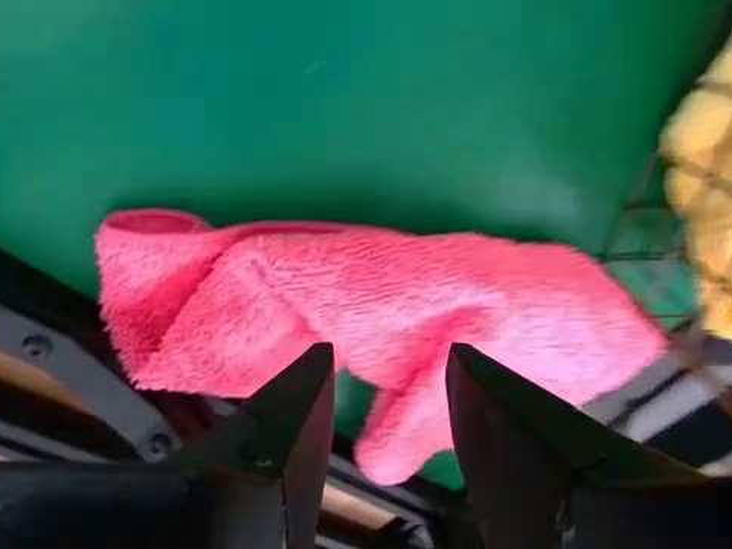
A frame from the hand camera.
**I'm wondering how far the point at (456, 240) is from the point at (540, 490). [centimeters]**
Roughly 13.9 centimetres.

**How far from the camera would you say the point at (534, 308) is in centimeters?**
Close to 19.7 centimetres.

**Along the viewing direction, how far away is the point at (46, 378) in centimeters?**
The camera is 19.7 centimetres from the point at (46, 378).

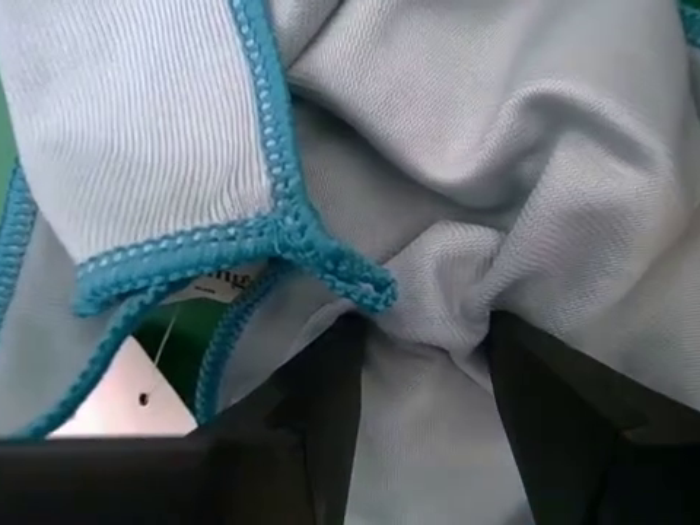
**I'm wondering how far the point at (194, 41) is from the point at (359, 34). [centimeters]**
Roughly 3.0 centimetres.

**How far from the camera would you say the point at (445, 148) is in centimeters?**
Close to 9.2 centimetres.

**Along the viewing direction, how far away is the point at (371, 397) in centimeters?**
The camera is 11.0 centimetres from the point at (371, 397).

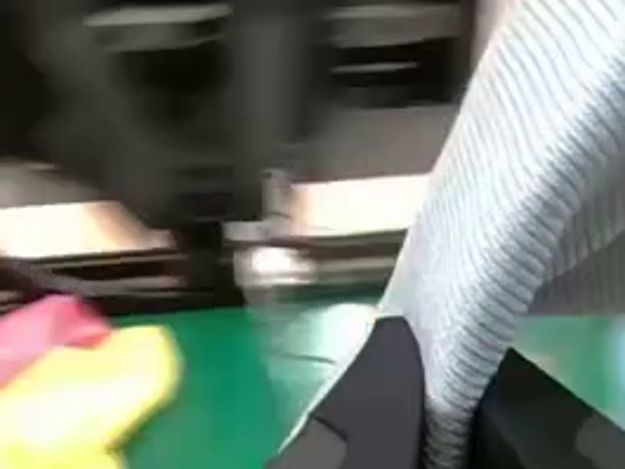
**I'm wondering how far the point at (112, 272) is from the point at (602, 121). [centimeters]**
Roughly 71.7 centimetres.

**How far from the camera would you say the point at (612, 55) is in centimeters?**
Close to 7.9 centimetres.

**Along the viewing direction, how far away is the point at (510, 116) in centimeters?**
The camera is 8.8 centimetres from the point at (510, 116).

